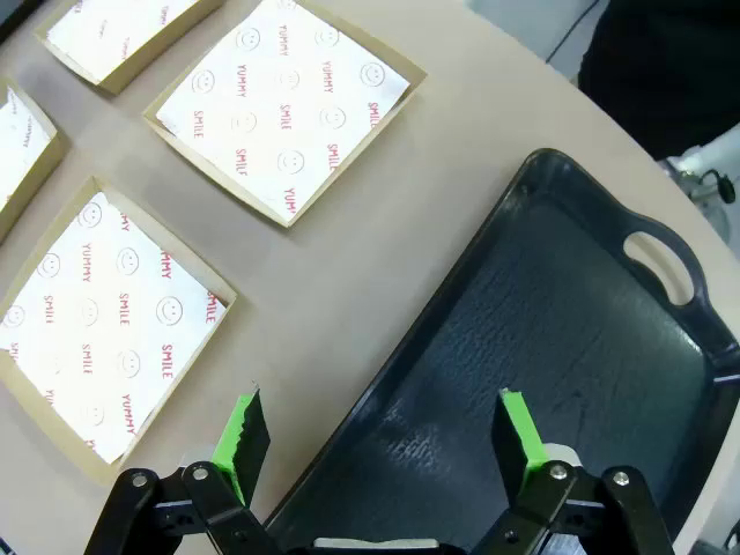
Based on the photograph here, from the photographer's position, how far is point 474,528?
0.768ft

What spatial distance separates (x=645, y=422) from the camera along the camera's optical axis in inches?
10.38

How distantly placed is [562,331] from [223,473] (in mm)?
238

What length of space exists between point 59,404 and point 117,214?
0.127 meters

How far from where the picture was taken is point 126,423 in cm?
20.6

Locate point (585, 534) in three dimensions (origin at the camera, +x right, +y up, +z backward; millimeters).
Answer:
(52, -61, -81)

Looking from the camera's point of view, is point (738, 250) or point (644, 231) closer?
point (644, 231)

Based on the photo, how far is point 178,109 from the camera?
0.805 ft

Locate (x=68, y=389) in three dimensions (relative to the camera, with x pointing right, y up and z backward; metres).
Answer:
(-0.189, -0.063, -0.205)

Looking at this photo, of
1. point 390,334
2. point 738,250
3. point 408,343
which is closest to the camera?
point 408,343

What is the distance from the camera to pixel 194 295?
227mm

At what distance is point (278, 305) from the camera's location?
245mm

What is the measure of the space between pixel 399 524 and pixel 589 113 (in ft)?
1.140

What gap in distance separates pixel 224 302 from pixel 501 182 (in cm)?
20.1

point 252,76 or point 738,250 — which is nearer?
point 252,76

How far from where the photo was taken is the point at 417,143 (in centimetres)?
27.5

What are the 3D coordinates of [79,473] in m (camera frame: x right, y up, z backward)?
(-0.193, -0.121, -0.205)

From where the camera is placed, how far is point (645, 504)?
70mm

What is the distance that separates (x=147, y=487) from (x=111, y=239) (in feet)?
0.620

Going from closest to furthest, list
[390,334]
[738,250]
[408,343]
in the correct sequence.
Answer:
[408,343], [390,334], [738,250]

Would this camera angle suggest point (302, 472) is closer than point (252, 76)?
Yes

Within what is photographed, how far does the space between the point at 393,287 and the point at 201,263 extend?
115 millimetres

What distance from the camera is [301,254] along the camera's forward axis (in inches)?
9.92
